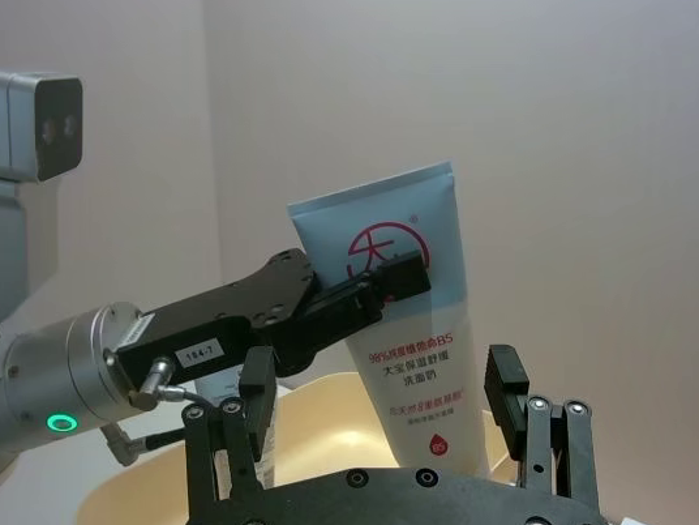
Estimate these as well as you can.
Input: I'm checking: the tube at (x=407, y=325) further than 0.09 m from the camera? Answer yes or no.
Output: yes
